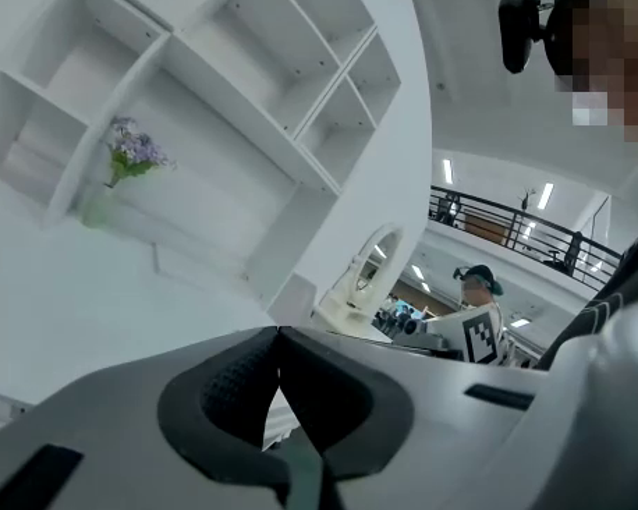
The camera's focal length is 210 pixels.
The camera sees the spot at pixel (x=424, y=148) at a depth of 172.8 centimeters.
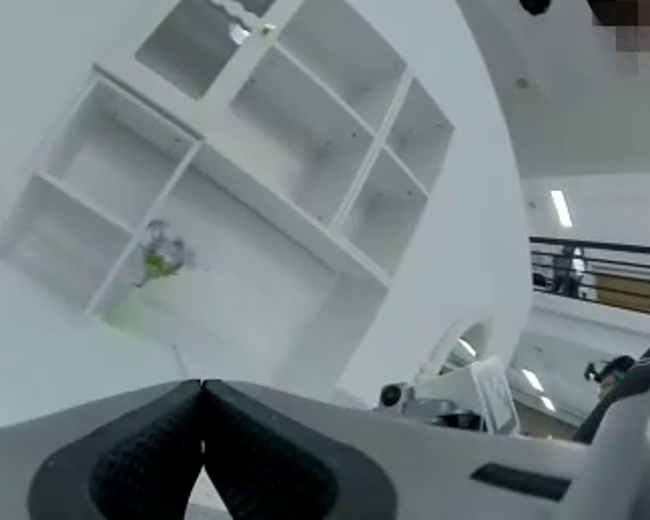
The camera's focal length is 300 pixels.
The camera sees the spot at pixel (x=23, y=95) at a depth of 49.9 centimeters.
